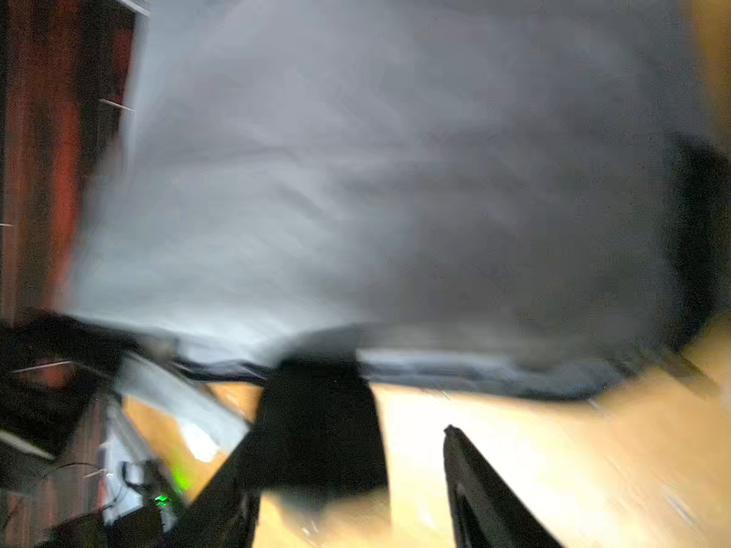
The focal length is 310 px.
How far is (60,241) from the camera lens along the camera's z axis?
512 millimetres

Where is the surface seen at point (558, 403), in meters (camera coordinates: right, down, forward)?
(0.095, 0.060, 0.161)

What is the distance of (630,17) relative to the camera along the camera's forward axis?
0.137 metres

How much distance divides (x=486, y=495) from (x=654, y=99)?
0.157 m

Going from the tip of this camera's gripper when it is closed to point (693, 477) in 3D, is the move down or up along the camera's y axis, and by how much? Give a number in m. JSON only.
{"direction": "down", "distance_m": 0.026}

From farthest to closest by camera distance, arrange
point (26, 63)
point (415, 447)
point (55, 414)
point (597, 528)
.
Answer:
1. point (26, 63)
2. point (415, 447)
3. point (597, 528)
4. point (55, 414)

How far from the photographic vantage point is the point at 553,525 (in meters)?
0.162

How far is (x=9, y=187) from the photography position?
0.450m

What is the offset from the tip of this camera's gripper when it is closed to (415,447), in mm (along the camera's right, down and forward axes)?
(39, 54, 108)

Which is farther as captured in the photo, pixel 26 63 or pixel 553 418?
pixel 26 63

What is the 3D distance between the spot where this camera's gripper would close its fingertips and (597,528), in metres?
0.141

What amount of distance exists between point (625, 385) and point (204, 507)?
0.172 meters

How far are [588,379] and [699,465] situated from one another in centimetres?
4.3

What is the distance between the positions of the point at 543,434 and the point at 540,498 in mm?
31

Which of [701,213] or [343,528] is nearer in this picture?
[701,213]

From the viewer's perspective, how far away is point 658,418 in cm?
14.2

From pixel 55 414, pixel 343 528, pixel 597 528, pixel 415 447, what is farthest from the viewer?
pixel 343 528

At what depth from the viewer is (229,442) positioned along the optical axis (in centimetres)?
20.9

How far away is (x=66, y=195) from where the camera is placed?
0.508 m

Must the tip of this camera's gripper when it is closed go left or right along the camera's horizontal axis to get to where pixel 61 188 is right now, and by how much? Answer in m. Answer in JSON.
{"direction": "left", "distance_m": 0.536}

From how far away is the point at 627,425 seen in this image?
147 mm

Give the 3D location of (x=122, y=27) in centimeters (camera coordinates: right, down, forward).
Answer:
(-45.8, -43.1, 53.5)

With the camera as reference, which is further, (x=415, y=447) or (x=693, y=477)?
(x=415, y=447)

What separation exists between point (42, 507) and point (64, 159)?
631mm

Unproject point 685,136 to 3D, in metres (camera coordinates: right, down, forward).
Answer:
(0.126, -0.051, 0.133)

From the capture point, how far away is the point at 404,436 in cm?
20.6

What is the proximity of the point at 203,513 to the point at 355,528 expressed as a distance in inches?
8.44
